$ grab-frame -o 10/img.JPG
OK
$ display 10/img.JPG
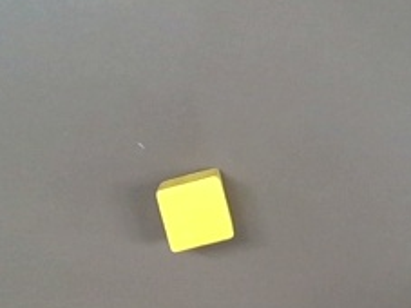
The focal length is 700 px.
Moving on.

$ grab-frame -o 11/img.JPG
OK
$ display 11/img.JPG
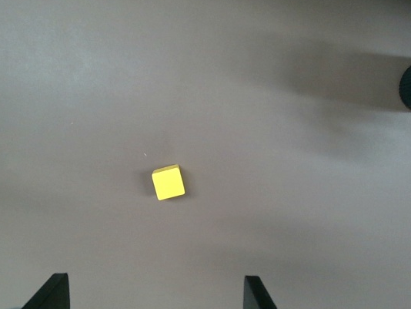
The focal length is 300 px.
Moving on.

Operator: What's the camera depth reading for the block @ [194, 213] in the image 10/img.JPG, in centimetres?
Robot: Roughly 52.8 centimetres.
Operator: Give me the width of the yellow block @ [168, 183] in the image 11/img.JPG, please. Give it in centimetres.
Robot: Roughly 5.2 centimetres.
